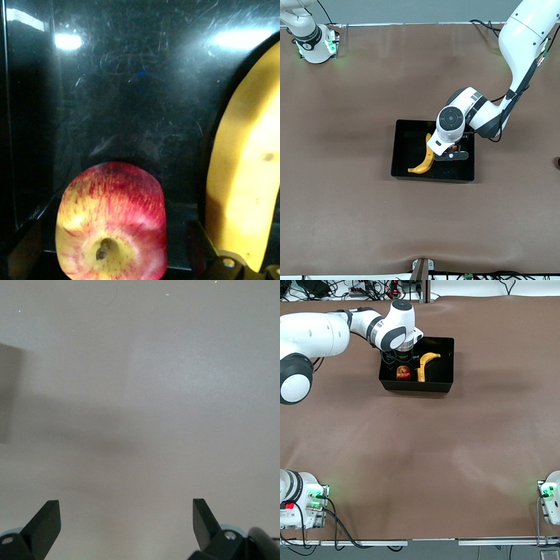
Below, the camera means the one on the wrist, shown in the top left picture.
up or down, tool frame, gripper line to the banana at (258, 156), how far
[1] down by 5.5 cm [2] up by 5.5 cm
[2]
How much left-right adjustment before the fingers are lined up with the banana at (258, 156)?
[1] right by 7.9 cm [2] left by 7.9 cm
[1]
